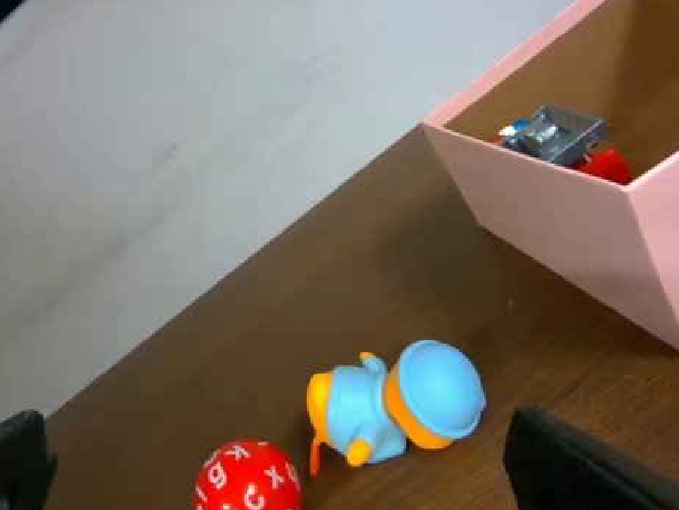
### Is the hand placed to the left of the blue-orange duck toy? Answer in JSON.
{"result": true}

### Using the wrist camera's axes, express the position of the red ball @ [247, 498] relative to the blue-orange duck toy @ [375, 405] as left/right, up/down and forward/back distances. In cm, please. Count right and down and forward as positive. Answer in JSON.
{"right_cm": -7.3, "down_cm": 4.6, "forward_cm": -1.6}

